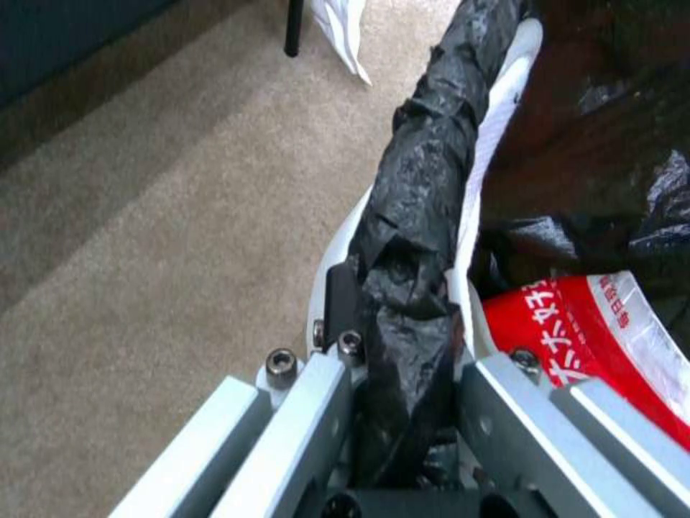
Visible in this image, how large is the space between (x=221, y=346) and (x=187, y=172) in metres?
0.20

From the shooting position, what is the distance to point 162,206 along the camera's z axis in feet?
1.54

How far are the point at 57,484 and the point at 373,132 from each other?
21.64 inches

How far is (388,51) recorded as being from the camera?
709mm

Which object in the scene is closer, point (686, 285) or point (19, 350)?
point (686, 285)

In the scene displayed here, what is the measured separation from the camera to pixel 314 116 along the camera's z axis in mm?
600

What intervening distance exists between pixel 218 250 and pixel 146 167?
5.47 inches

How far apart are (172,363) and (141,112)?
11.47 inches

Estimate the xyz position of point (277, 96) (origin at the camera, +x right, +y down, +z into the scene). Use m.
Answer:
(-0.112, -0.205, 0.593)

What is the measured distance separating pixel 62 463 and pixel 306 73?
1.764ft

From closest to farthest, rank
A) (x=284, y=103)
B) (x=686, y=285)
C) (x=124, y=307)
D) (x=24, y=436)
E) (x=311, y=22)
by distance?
(x=686, y=285) → (x=24, y=436) → (x=124, y=307) → (x=284, y=103) → (x=311, y=22)

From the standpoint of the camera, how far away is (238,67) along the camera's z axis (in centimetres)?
59.3

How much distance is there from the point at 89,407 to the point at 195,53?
429 mm

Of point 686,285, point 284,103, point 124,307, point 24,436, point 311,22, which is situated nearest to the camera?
point 686,285

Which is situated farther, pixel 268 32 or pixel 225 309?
pixel 268 32

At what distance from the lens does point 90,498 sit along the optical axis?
1.125 feet

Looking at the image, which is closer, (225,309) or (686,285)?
(686,285)

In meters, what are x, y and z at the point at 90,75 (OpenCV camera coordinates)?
(-0.372, -0.201, 0.511)

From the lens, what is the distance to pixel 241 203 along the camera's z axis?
504 millimetres

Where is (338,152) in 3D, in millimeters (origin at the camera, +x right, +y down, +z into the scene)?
(-8, -132, 585)

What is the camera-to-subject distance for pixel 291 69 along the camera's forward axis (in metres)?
0.62

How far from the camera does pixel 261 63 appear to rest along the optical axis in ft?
2.01

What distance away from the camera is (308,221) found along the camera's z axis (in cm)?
52.3
